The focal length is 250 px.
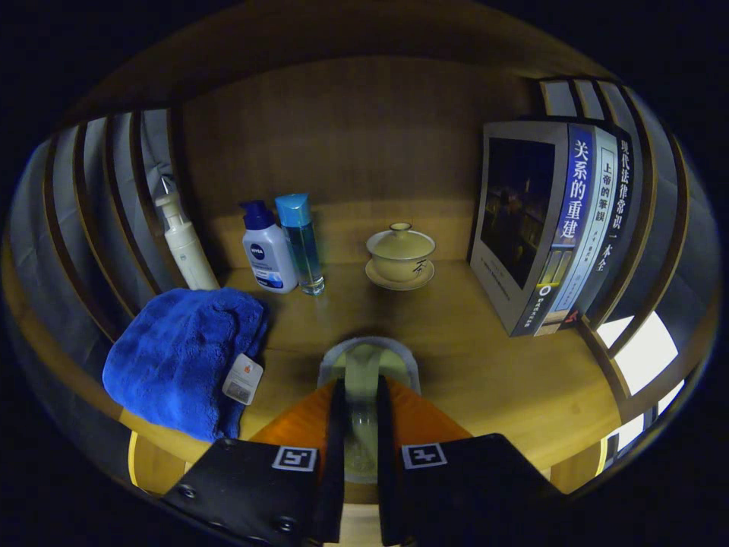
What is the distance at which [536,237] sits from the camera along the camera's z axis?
0.681 feet

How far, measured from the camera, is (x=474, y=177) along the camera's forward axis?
33.2 centimetres

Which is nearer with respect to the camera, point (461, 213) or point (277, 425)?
point (277, 425)

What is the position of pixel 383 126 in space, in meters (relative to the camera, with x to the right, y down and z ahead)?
(0.027, -0.231, 0.284)

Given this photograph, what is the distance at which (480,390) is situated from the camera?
8.00 inches

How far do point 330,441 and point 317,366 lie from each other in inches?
6.80

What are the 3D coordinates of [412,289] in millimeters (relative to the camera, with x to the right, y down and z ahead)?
(70, 26, 357)

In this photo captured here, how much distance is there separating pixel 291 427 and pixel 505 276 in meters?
0.300

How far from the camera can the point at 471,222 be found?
384mm

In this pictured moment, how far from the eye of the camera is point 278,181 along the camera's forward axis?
0.339 m

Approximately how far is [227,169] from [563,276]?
0.484m

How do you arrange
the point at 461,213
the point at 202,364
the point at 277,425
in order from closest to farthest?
the point at 277,425 → the point at 202,364 → the point at 461,213

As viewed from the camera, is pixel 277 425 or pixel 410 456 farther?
pixel 277 425

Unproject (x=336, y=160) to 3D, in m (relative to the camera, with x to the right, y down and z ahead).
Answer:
(-0.039, -0.185, 0.320)

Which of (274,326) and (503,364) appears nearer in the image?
(503,364)

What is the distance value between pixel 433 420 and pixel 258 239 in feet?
0.980

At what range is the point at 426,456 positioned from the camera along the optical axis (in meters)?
0.058

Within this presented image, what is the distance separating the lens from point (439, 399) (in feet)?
0.653

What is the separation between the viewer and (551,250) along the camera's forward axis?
0.615 feet

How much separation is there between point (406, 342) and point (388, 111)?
0.342 metres

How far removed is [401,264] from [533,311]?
18.7 cm

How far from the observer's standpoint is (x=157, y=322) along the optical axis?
20.4 centimetres

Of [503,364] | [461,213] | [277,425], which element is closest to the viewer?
[277,425]
